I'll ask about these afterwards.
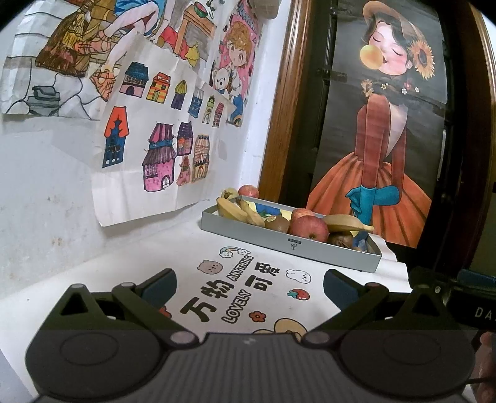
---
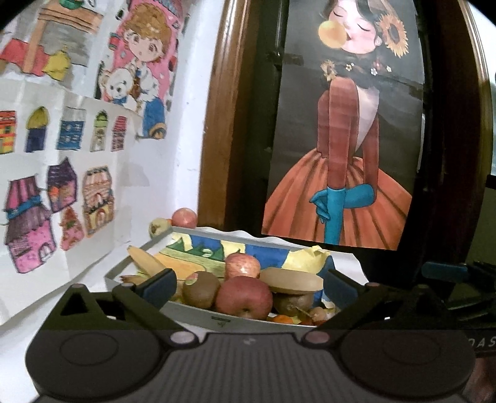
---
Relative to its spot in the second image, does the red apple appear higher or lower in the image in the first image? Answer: higher
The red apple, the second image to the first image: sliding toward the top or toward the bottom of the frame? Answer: toward the top
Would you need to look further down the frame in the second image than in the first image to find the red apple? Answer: yes
